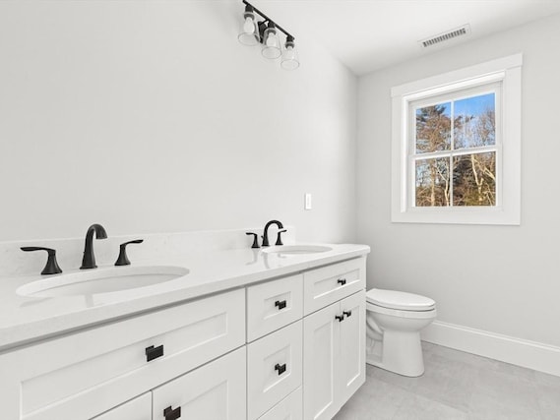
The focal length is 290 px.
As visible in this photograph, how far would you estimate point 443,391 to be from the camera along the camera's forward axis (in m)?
1.68

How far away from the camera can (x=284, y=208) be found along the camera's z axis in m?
1.97

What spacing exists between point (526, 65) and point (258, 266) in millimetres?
2385

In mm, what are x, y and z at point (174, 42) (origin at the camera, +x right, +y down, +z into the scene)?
(-491, -784, 1377)

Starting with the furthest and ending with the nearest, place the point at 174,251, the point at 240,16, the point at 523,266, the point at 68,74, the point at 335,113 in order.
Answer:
the point at 335,113
the point at 523,266
the point at 240,16
the point at 174,251
the point at 68,74

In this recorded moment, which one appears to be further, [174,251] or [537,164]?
[537,164]

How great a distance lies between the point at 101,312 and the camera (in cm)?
58

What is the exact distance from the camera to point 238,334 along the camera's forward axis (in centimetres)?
89

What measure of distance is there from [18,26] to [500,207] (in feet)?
9.26

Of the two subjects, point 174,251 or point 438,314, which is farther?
point 438,314

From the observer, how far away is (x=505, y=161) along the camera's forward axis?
206 cm

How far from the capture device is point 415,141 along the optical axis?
2596mm

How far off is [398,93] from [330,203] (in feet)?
3.84

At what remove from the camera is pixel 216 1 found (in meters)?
1.55

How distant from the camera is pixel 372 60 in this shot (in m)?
2.53

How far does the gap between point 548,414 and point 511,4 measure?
2.44 metres

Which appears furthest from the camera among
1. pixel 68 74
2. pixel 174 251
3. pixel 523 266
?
pixel 523 266

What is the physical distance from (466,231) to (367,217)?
2.70 feet

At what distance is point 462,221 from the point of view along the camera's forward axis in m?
2.23

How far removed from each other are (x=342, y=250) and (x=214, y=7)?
1.45 meters

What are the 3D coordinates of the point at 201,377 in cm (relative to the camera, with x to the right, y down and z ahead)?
(-21, 45, 78)

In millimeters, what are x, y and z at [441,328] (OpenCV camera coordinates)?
(1315, 960, 2297)

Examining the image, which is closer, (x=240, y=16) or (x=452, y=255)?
(x=240, y=16)
